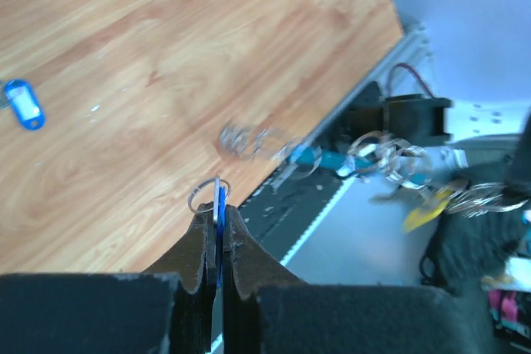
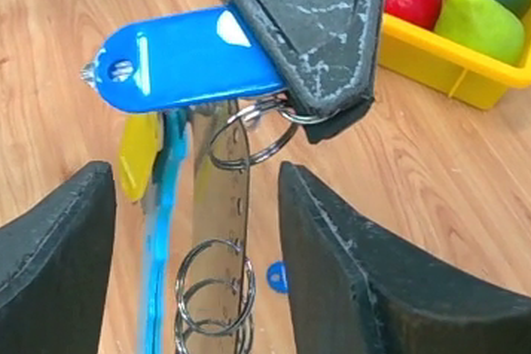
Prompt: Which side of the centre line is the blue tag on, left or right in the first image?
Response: left

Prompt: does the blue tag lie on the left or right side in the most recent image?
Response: left

